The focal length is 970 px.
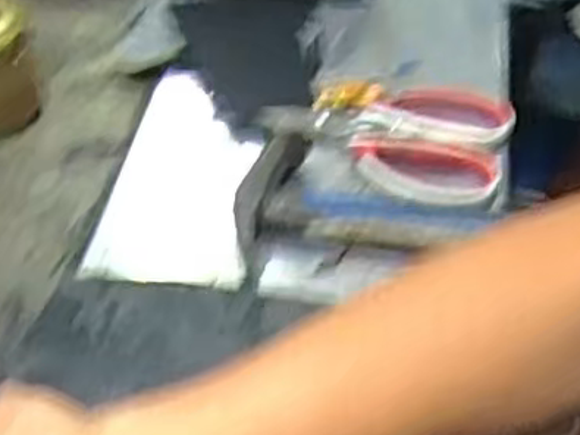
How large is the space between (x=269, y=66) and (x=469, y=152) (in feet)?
0.559

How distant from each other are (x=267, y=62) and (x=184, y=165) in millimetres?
114

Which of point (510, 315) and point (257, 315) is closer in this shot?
point (510, 315)

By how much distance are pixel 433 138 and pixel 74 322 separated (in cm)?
28.0

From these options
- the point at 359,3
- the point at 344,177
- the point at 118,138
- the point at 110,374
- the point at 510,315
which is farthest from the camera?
the point at 359,3

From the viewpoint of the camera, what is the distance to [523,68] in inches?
50.16

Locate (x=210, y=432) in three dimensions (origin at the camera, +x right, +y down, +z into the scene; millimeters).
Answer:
(-26, 71, 330)

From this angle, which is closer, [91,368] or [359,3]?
[91,368]

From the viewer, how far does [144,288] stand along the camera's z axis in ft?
1.833

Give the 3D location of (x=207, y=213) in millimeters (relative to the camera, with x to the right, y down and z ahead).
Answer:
(-54, -3, 647)

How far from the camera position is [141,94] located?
73.2cm

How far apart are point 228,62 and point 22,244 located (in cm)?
20.5

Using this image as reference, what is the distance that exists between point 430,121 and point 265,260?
0.544 ft

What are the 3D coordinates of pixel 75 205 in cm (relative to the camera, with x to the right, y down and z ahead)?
(-15.0, -1.0, 68.7)

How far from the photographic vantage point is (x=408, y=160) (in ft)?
2.166

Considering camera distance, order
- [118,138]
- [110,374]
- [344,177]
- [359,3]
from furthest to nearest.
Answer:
1. [359,3]
2. [118,138]
3. [344,177]
4. [110,374]

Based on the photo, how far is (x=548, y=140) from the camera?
4.740 feet

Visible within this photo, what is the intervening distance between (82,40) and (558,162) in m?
0.922

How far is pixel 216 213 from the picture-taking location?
64.4 centimetres

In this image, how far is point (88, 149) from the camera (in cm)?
70.5

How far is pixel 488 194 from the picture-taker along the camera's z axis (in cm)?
62.6

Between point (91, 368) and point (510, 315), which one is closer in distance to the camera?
point (510, 315)

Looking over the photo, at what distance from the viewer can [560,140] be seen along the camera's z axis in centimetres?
146.0
